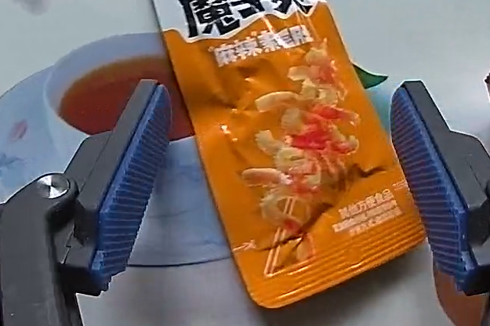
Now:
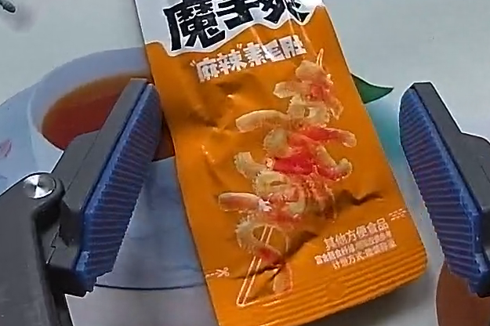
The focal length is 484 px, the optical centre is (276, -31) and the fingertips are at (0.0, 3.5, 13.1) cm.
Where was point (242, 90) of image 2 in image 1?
[258, 74]
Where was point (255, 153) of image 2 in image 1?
[274, 131]
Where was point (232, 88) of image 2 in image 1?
[249, 71]
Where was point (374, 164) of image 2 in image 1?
[377, 142]
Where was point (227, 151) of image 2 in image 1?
[248, 130]
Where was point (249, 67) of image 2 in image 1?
[264, 53]
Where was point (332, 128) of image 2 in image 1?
[340, 108]
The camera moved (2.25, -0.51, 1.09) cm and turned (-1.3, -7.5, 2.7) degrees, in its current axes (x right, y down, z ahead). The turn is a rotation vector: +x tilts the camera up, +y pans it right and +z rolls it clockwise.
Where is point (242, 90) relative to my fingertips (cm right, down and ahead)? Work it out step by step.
Same point in image 1: (258, 74)
Lens distortion: small
With the camera's turn undone = (258, 74) rotated by (1.3, 7.5, -2.7) degrees = (326, 62)
Shift in x = 326 - 242 = 84 px
Pixels from centre = 326 - 276 = 50 px
Depth = (focal length * move right - pixels from centre * move ahead) / shift = (484 * 2.25 - 50 * 1.09) / 84 = (1089 - 54.5) / 84 = 1034.5 / 84 = 12.3 cm
Right of the camera = (x - centre x) * depth / focal length = (242 - 276) * 12.3 / 484 = -0.9 cm
Down from the camera = (y - centre y) * depth / focal length = (90 - (-31)) * 12.3 / 484 = 3.1 cm
Offset = (right, down, depth) - fingertips = (-0.9, 3.1, 12.3) - (0.0, 3.5, 13.1) = (-0.9, -0.4, -0.8) cm
Would closing now pinch that exact spot? yes
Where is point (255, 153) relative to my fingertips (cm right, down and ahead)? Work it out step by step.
Same point in image 1: (274, 131)
Lens distortion: small
With the camera's turn undone = (274, 131) rotated by (1.3, 7.5, -2.7) degrees = (345, 119)
Shift in x = 345 - 255 = 90 px
Pixels from centre = 345 - 276 = 69 px
Depth = (focal length * move right - pixels from centre * move ahead) / shift = (484 * 2.25 - 69 * 1.09) / 90 = (1089 - 75.21) / 90 = 1013.79 / 90 = 11.3 cm
Right of the camera ≈ -0.5 cm
Down from the camera ≈ 4.5 cm
Offset = (right, down, depth) - fingertips = (-0.5, 4.5, 11.3) - (0.0, 3.5, 13.1) = (-0.5, 1.0, -1.8) cm
Would closing now pinch that exact spot? yes
